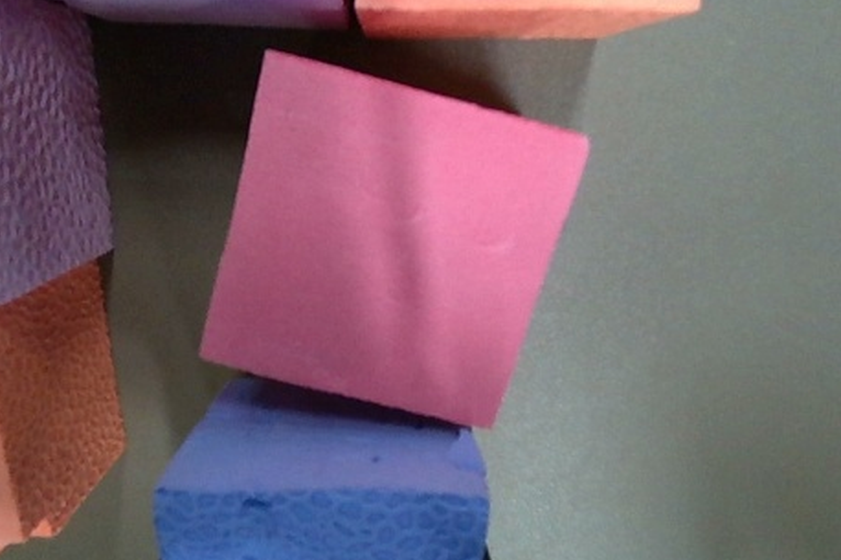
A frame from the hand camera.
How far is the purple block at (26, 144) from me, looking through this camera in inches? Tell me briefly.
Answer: Roughly 5.7 inches.
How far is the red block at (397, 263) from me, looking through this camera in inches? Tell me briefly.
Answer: Roughly 5.2 inches.
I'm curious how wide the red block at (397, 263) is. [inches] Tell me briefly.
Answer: Just about 2.3 inches.
